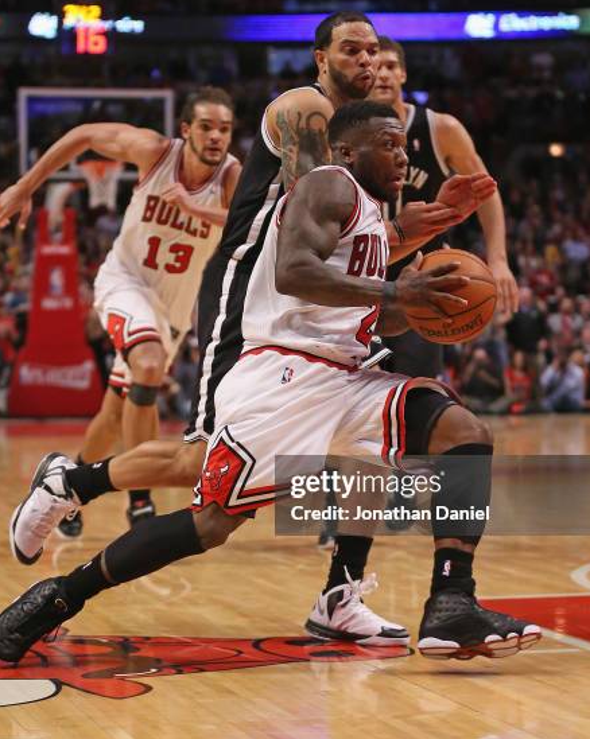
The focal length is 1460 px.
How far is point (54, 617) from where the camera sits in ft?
14.3

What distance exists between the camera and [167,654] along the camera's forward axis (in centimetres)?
455

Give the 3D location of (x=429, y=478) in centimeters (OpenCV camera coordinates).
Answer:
(41, 34, 448)

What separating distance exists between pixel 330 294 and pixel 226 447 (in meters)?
0.56

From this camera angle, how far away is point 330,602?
4828mm

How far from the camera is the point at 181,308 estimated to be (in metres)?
7.59

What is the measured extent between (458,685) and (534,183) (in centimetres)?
2193

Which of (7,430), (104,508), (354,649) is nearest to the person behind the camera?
(354,649)

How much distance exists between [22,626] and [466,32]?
2126 centimetres

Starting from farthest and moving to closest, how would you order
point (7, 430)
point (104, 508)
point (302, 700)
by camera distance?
point (7, 430)
point (104, 508)
point (302, 700)

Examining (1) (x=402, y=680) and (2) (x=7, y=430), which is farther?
(2) (x=7, y=430)

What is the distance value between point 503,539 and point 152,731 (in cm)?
397

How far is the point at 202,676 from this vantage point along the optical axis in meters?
4.26

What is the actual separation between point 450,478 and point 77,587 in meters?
1.17

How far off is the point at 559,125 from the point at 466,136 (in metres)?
20.5

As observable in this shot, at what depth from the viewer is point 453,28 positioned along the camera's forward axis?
79.5ft

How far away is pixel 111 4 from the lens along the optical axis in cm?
1708

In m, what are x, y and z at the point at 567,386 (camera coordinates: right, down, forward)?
(3.19, 0.20, 17.06)

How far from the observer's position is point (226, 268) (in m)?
5.21

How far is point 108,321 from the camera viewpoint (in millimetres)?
7288

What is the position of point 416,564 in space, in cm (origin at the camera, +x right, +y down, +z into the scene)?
(53, 85, 636)

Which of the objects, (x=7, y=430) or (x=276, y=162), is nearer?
(x=276, y=162)
